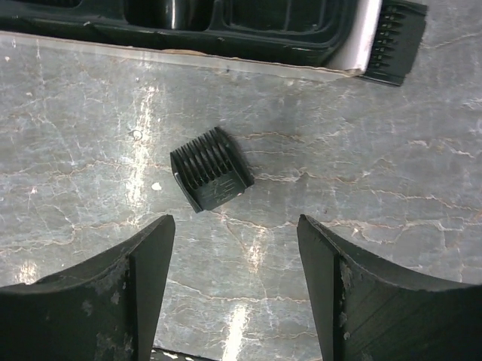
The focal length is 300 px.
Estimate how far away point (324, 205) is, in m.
0.22
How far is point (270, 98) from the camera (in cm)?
20.6
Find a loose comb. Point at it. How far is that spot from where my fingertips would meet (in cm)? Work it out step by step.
Where the fingertips would meet: at (235, 222), depth: about 14.9 cm
Loose comb: at (212, 170), depth: about 20.7 cm
Ahead = object depth - fingertip depth = 20.7 - 14.9 = 5.8 cm
Right of the fingertips: about -1.7 cm
Down from the fingertips: about -2.8 cm
Distance = sqrt(ahead^2 + right^2 + down^2) = sqrt(5.8^2 + (-1.7)^2 + (-2.8)^2) = 6.7 cm
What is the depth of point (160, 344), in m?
0.26
